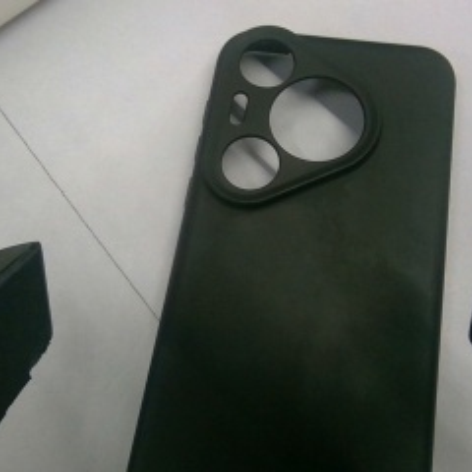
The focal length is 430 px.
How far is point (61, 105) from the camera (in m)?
0.16
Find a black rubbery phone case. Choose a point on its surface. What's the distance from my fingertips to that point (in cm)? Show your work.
Where the fingertips would meet: at (253, 268), depth ≈ 11.2 cm
Black rubbery phone case: at (294, 374), depth ≈ 11.8 cm
Forward = object depth - fingertip depth = 11.8 - 11.2 = 0.6 cm
Right of the fingertips ≈ 1.2 cm
Down from the fingertips ≈ 3.0 cm
Total distance = √(forward² + right² + down²) = √(0.6² + 1.2² + 3.0²) = 3.3 cm
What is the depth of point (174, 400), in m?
0.12
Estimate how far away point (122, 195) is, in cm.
14.4
